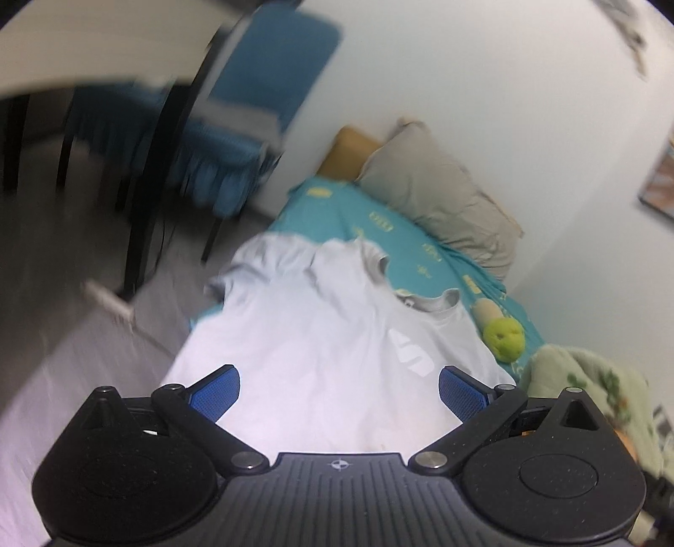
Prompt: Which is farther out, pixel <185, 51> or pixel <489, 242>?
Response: pixel <489, 242>

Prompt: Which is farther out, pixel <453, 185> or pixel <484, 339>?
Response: pixel <453, 185>

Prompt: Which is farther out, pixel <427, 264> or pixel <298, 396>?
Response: pixel <427, 264>

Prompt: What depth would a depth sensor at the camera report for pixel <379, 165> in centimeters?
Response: 100.1

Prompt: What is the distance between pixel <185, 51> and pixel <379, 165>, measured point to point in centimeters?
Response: 75.7

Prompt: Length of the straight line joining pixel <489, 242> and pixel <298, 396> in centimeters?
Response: 100.7

